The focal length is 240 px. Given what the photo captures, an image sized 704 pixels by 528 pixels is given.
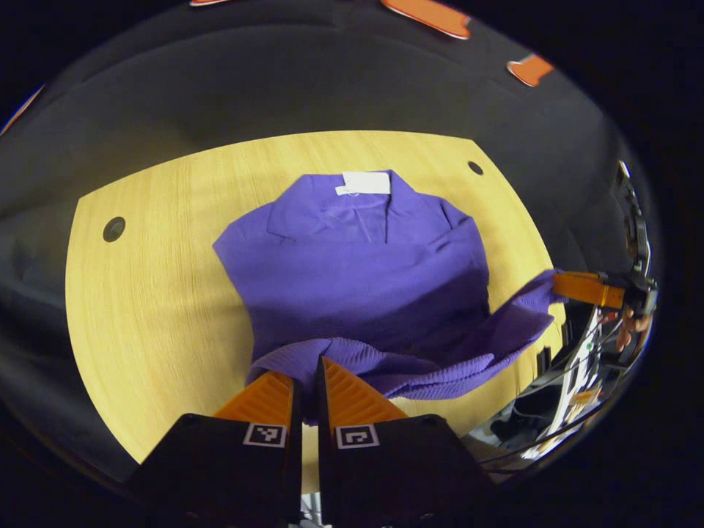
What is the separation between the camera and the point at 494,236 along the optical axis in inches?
18.70

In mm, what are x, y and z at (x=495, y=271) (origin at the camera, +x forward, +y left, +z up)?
(433, -307, -16)

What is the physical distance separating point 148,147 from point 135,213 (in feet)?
0.53

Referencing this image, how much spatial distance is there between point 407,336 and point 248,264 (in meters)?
0.25

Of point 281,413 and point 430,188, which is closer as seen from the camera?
point 281,413

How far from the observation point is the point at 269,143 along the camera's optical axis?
1.377 feet

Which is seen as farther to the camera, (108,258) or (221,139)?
(221,139)

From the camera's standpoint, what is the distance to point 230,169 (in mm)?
371

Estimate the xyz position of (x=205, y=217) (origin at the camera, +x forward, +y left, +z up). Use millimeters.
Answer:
(320, 233, 89)

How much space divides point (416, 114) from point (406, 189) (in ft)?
0.94

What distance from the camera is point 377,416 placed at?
7.6 centimetres

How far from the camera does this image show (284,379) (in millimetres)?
104

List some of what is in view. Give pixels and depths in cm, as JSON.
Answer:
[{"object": "pale wooden table", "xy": [148, 308], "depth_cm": 24.0}, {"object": "purple garment", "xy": [369, 271], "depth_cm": 34.6}, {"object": "white label", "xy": [365, 182], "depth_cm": 41.3}]

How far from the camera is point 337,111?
1.340 ft

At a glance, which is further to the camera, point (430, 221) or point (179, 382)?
point (430, 221)

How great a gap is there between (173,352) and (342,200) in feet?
1.23

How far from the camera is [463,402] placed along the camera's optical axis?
31.2 cm

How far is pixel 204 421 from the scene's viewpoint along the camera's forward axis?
0.174ft
